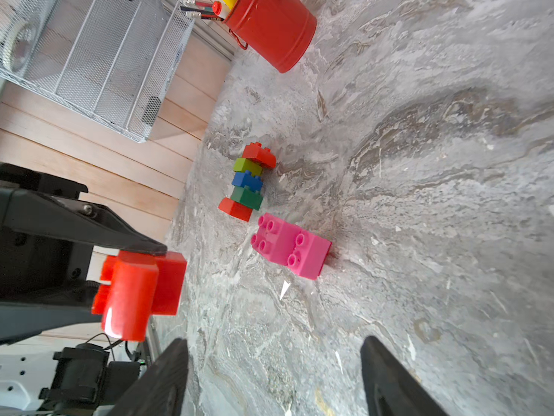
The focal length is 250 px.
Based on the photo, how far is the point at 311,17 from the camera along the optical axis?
1.273 ft

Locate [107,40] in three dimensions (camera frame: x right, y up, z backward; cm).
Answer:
(-37.4, 34.5, -55.5)

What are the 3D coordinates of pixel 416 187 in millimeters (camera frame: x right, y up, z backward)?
(101, 14, -182)

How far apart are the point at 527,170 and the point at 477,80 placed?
7.2 cm

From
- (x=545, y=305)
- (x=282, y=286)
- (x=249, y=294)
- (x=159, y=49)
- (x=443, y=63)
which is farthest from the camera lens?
(x=159, y=49)

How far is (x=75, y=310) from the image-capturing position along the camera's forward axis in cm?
13.3

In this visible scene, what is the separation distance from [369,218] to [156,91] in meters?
0.62

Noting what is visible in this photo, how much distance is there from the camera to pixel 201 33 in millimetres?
716

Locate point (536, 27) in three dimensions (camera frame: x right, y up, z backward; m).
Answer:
(0.159, 0.103, -0.154)

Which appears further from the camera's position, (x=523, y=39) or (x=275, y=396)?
(x=275, y=396)

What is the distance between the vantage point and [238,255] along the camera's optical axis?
1.181 ft

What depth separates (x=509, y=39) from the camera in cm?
16.4

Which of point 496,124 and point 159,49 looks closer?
point 496,124

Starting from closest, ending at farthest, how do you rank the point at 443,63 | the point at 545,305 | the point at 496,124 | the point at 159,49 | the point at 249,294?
the point at 545,305
the point at 496,124
the point at 443,63
the point at 249,294
the point at 159,49

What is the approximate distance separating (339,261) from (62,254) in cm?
20.1

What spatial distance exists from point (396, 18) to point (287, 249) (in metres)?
0.24

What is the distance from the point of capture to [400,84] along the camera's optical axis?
22.4 centimetres

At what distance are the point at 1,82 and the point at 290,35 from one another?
614mm

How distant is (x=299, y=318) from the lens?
0.23m

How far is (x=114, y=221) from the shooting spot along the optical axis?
0.18m

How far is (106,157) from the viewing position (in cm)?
64.7

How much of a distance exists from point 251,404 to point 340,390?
0.11 m

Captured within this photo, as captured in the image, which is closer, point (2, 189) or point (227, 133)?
point (2, 189)
